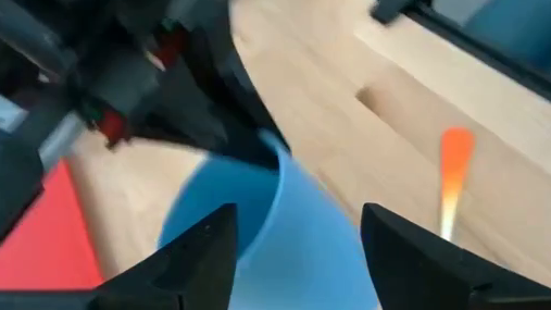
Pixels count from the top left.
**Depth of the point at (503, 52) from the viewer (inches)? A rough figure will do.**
11

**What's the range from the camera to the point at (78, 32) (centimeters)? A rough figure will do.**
11

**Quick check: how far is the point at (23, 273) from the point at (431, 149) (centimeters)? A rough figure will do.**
42

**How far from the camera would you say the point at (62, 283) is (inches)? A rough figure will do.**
13

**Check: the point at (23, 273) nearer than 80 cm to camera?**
yes

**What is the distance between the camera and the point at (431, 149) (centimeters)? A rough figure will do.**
27

